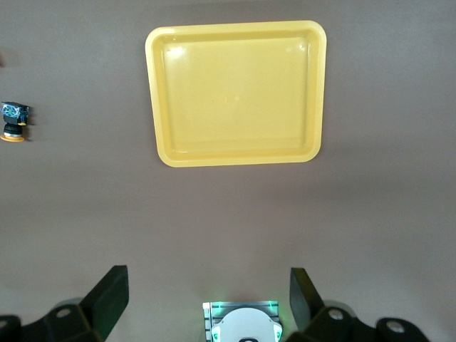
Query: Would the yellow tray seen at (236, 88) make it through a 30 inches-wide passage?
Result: Yes
